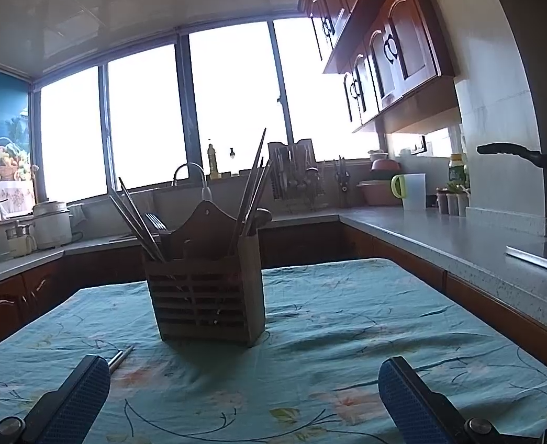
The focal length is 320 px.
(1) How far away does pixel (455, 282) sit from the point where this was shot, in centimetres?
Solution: 48.0 centimetres
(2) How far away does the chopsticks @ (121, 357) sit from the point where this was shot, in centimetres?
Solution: 35.2 centimetres
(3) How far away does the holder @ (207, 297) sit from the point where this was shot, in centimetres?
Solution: 38.4 centimetres
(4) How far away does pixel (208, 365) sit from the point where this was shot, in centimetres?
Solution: 33.1 centimetres
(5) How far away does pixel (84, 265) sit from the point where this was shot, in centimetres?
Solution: 142.9 centimetres
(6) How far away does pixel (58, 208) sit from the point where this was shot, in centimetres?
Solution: 170.4 centimetres
